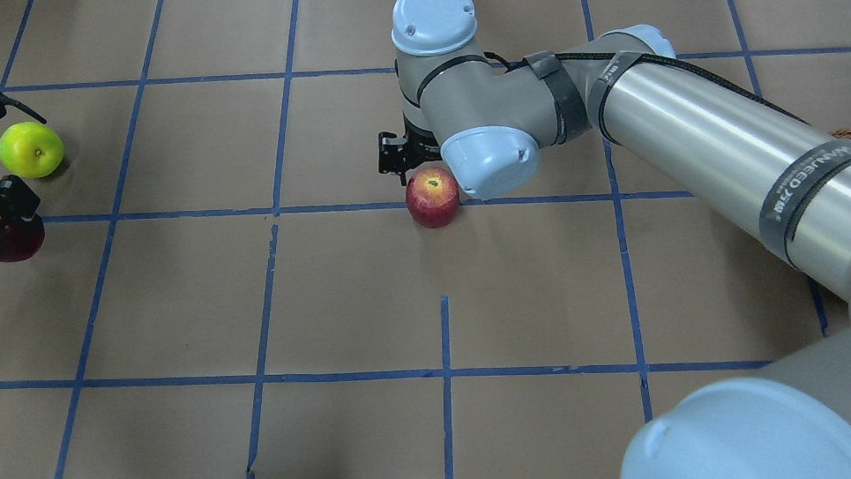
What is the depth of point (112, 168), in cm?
94.2
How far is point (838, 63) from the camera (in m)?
0.944
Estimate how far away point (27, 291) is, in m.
0.865
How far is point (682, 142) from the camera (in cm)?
42.4
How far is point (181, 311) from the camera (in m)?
0.836
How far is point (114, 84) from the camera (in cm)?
100.1
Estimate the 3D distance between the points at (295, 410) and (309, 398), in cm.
2.1
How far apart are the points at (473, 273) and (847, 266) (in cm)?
54.5
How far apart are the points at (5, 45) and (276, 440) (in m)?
0.831
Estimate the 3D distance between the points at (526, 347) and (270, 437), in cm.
34.0
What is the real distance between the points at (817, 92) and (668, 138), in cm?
65.6
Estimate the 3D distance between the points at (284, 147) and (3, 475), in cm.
55.3
